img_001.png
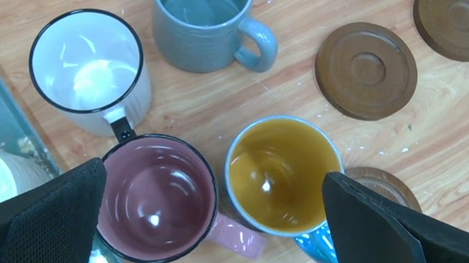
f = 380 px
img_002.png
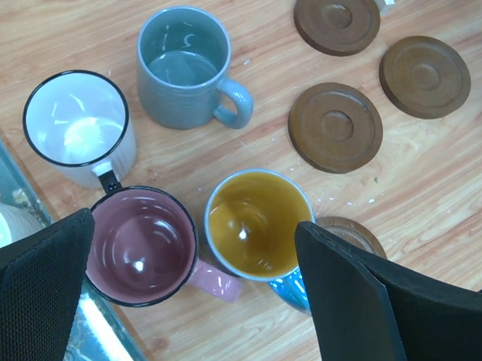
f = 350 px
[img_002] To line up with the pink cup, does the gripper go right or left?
left
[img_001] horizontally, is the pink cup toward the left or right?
left
